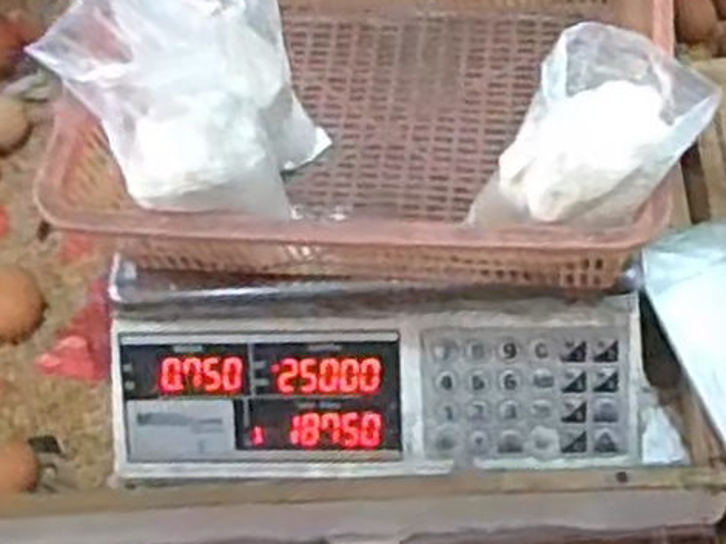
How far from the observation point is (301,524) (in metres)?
0.717

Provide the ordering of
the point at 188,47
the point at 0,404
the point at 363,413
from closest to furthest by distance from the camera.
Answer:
the point at 188,47 < the point at 363,413 < the point at 0,404

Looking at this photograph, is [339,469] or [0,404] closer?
[339,469]

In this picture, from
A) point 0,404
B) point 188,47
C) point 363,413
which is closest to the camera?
point 188,47

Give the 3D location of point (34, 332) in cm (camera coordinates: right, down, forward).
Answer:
(-22.9, 4.2, 80.5)

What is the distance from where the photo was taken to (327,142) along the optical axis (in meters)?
0.720

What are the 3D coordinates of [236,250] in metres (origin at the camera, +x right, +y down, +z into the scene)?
(-0.074, -0.013, 0.670)

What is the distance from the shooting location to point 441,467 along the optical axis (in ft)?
2.246

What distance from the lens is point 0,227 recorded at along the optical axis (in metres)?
0.878

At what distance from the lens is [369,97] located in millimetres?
738

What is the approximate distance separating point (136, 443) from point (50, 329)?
0.469 ft

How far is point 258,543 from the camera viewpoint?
2.392 feet

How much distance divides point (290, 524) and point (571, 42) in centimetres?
35.7

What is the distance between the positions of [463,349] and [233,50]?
8.97 inches

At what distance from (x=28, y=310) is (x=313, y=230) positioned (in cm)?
31.2

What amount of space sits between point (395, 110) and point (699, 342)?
0.244 meters

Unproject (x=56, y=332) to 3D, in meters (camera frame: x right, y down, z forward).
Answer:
(-0.215, 0.042, 0.806)

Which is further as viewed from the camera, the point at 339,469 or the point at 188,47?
the point at 339,469

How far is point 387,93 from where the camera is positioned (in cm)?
73.8

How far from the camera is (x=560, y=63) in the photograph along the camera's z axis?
528 mm

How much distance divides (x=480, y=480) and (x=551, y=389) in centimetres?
7.7

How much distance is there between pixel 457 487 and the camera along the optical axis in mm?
646
